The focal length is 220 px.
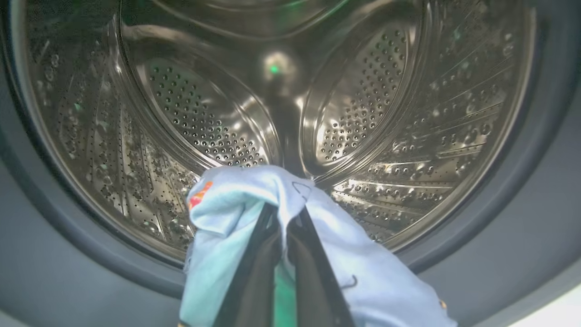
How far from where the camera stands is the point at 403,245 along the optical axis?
202 millimetres

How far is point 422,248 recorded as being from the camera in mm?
189

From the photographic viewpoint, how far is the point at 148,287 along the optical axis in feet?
0.554

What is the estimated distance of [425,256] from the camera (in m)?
0.183

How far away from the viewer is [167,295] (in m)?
0.177
